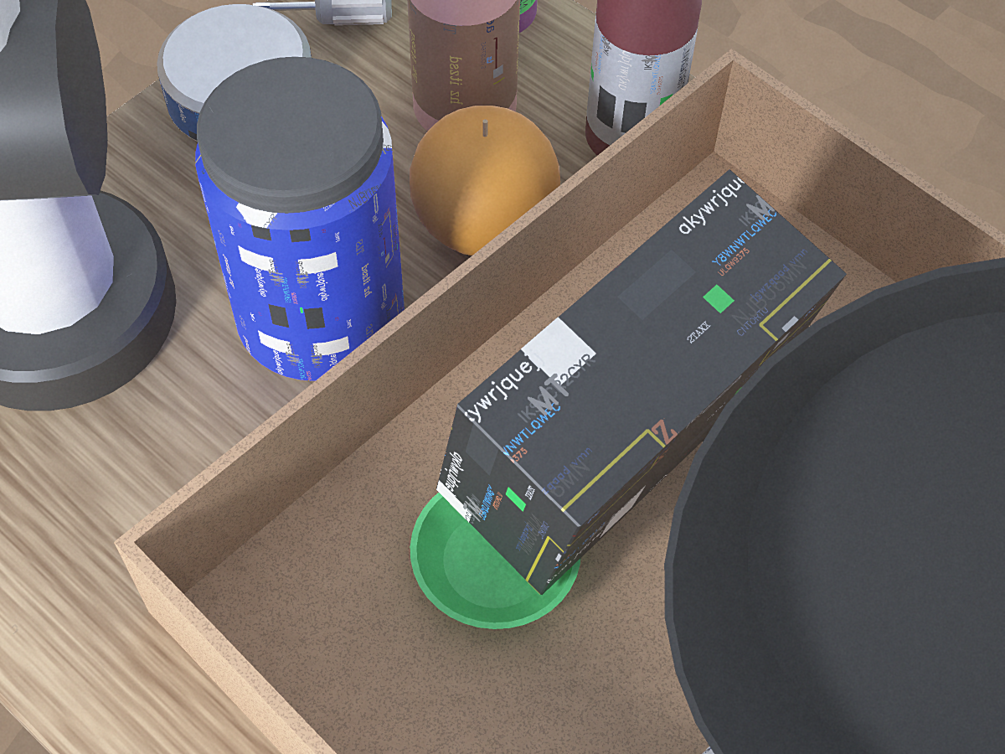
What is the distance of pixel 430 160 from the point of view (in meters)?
0.731

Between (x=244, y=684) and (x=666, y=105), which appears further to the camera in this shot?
(x=666, y=105)

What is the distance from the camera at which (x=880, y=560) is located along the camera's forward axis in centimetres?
53.4

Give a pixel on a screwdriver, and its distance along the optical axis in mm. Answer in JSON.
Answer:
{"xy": [341, 11], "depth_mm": 849}

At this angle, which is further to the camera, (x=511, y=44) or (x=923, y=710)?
(x=511, y=44)

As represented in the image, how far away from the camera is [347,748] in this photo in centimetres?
63.3

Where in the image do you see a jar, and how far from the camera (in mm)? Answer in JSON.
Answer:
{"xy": [301, 210], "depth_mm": 618}

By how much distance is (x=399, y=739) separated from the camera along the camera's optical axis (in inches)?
25.02

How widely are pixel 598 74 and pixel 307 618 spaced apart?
0.321 meters

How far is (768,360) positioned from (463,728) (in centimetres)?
24.7

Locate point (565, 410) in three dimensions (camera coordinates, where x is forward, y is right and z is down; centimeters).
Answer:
(58.3, 2.5, 1.4)

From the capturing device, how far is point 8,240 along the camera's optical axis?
0.645 metres

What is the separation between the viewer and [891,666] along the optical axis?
21.41 inches

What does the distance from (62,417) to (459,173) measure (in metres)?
0.232

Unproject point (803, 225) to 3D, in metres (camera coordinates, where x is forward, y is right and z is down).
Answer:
(0.787, 0.163, -0.082)

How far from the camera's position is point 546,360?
0.591m

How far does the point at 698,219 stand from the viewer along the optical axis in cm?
62.7

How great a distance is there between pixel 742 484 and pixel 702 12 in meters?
1.703

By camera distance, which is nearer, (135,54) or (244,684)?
(244,684)
